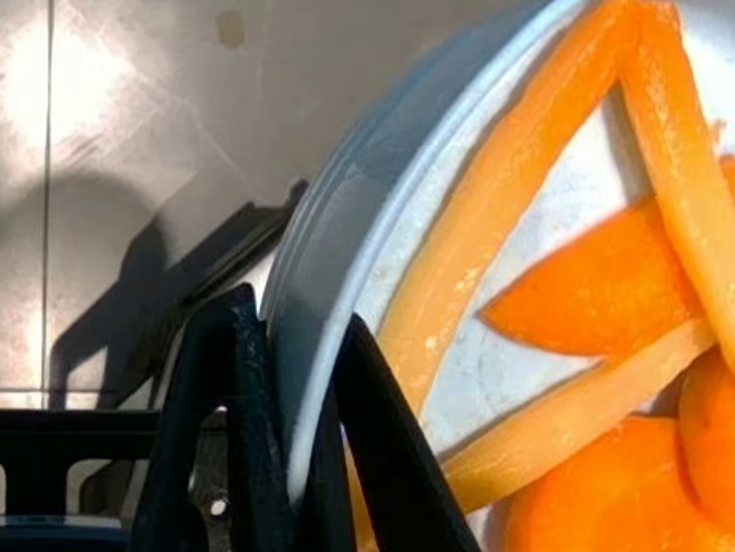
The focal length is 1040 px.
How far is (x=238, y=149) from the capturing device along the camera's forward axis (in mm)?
1023

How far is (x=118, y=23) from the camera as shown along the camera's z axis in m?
0.97

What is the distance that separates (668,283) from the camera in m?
0.22

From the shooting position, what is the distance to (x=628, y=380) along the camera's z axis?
0.22 metres

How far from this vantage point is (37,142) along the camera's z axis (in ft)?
3.14

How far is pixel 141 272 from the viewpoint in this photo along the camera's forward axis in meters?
1.00

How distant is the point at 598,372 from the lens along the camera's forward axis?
0.724 feet

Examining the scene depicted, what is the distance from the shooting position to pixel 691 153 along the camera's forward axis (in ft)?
0.65
